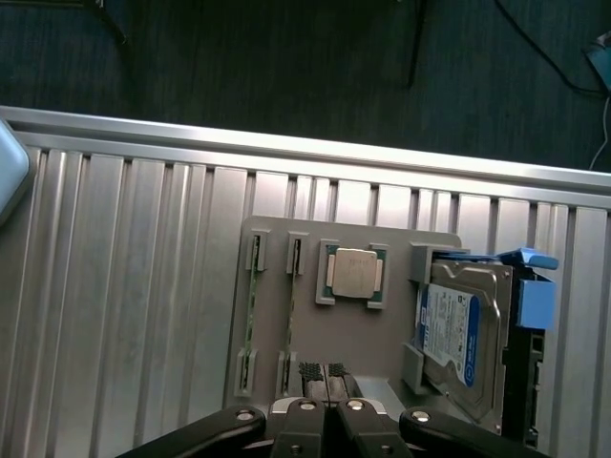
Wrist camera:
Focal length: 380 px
How much more distant than the spot at pixel (427, 238) is the spot at pixel (186, 77), in m? Round it. 0.9
In three-dimensional space, how far apart are the spot at pixel (171, 88) and the spot at pixel (387, 38), in m? Round it. 0.7
From this vantage point, how far off is the spot at pixel (537, 318), in m? Round it. 0.2
the spot at pixel (150, 223) or the spot at pixel (387, 38) nearer to camera spot at pixel (150, 223)
